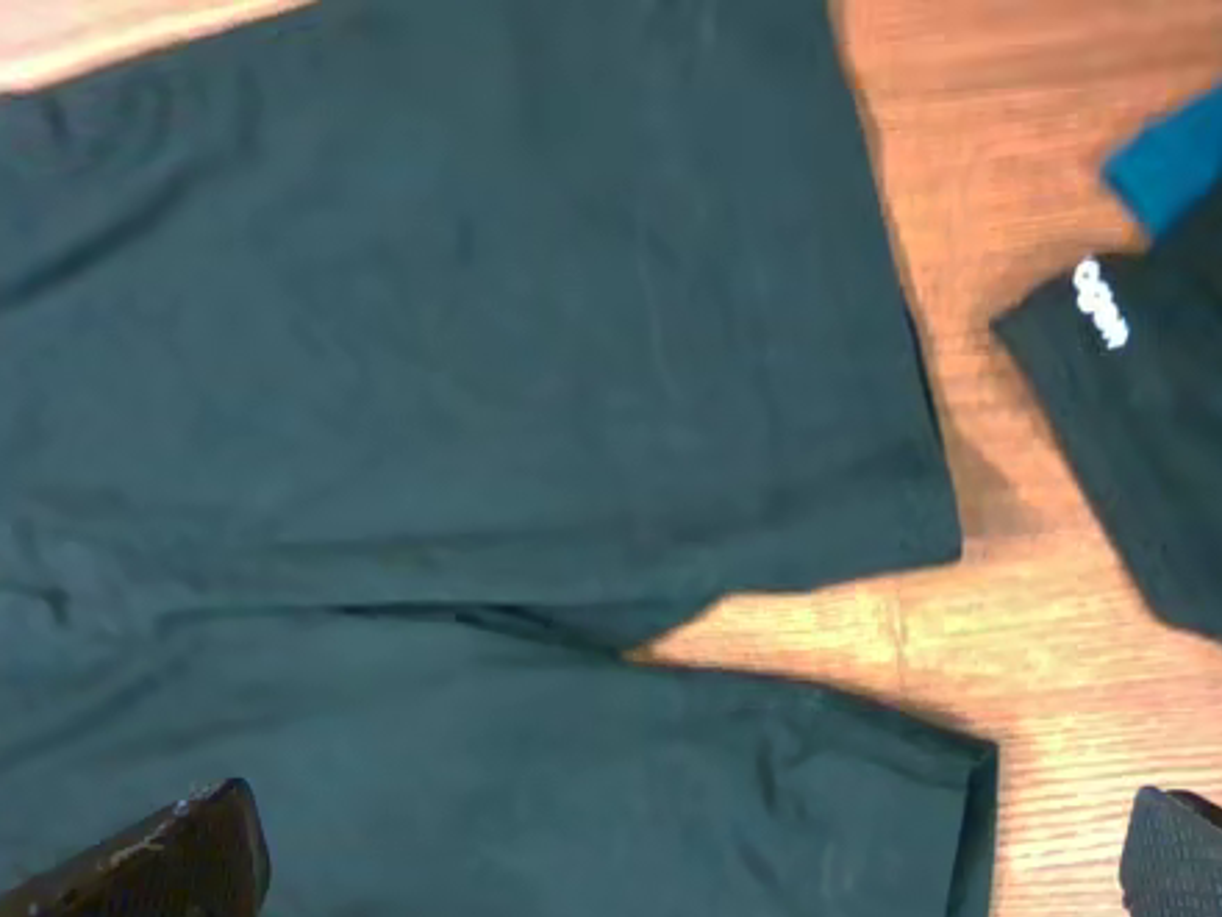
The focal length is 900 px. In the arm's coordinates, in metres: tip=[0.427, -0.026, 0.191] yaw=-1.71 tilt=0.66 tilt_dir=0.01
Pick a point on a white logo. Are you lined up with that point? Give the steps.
White logo: pixel (1101, 304)
Where the gripper would land, going straight down: (787, 744)
Gap right in the image ~ 0.103 m
Gap up in the image ~ 0.138 m
Image right, in the arm's axes = (cos(yaw), sin(yaw)) = (cos(-1.71), sin(-1.71)) = (-0.139, -0.990)
Image up, in the arm's axes = (-sin(yaw), cos(yaw)) = (0.990, -0.139)
Move = gap right * image right + gap up * image up = 0.103 * (-0.139, -0.990) + 0.138 * (0.990, -0.139) = (0.122, -0.121) m
Goal = tip + move = (0.427, -0.026) + (0.122, -0.121) = (0.549, -0.147) m
Distance to move = sqrt(0.122**2 + (-0.121)**2) = 0.172 m
Lined up (within 0.02 m)? 0.172 >= 0.02, so no
